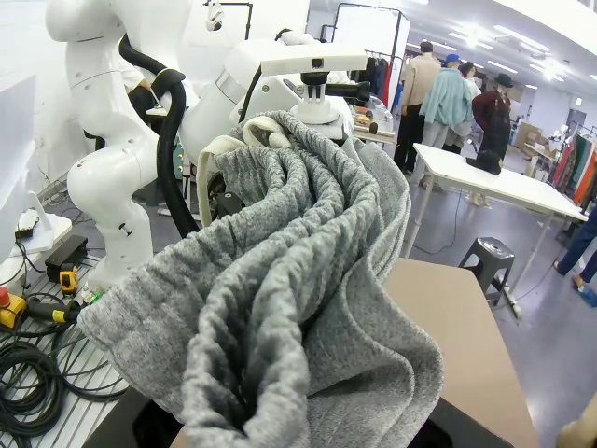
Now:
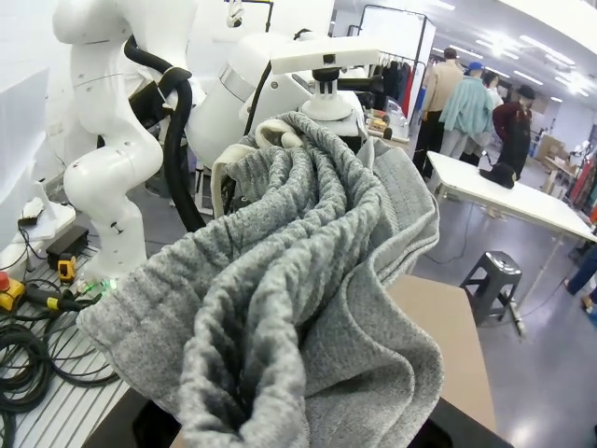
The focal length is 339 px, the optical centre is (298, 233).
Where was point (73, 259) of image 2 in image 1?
[74, 270]
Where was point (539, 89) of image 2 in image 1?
[514, 77]
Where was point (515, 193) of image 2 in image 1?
[502, 179]
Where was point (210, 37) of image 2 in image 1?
[189, 42]
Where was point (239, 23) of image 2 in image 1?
[219, 26]
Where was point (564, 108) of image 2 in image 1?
[540, 95]
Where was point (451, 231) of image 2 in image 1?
[437, 222]
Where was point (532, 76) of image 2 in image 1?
[506, 65]
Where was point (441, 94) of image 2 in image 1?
[420, 88]
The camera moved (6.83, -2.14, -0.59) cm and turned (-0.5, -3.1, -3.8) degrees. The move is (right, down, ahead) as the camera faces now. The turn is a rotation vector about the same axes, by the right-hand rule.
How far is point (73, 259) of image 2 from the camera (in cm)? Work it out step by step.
Same point in image 1: (74, 270)
Lens distortion: too large to triangulate
Estimated depth ≈ 76.5 cm
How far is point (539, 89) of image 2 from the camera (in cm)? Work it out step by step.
Same point in image 1: (514, 77)
Lens distortion: too large to triangulate
Estimated depth ≈ 457.3 cm
